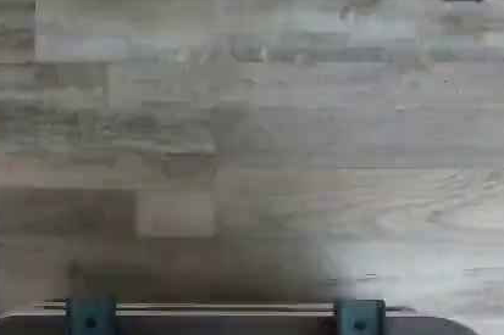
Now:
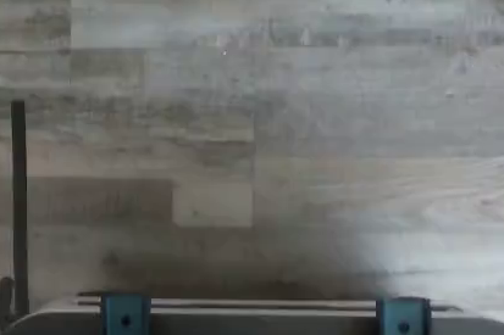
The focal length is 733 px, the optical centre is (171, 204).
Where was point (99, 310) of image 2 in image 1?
[64, 313]
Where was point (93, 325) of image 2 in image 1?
[58, 328]
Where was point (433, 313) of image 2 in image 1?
[388, 313]
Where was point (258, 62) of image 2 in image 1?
[218, 76]
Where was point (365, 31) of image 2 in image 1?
[321, 47]
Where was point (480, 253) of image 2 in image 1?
[431, 261]
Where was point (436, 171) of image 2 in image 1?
[389, 182]
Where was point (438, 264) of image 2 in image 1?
[392, 272]
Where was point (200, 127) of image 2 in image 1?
[163, 139]
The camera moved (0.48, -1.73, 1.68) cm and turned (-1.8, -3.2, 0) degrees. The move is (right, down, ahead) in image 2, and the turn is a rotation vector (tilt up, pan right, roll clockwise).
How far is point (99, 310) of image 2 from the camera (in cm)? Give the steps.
In image 1: (64, 313)
Lens distortion: small
Without the rotation = (64, 313) rotated by (1.8, 3.2, 0) degrees = (106, 289)
Shift in y = 289 - 310 = -21 px
Pixels from centre = 289 - 204 = 85 px
Depth = (focal length * move down - pixels from centre * move ahead) / shift = (733 * (-1.73) - 85 * 1.68) / (-21) = (-1268.09 - 142.8) / (-21) = -1410.89 / (-21) = 67.2 cm
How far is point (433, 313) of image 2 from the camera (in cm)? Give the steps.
In image 1: (388, 313)
Lens distortion: small
Without the rotation = (388, 313) rotated by (1.8, 3.2, 0) degrees = (432, 291)
Shift in y = 291 - 313 = -22 px
Pixels from centre = 291 - 204 = 87 px
Depth = (focal length * move down - pixels from centre * move ahead) / shift = (733 * (-1.73) - 87 * 1.68) / (-22) = (-1268.09 - 146.16) / (-22) = -1414.25 / (-22) = 64.3 cm
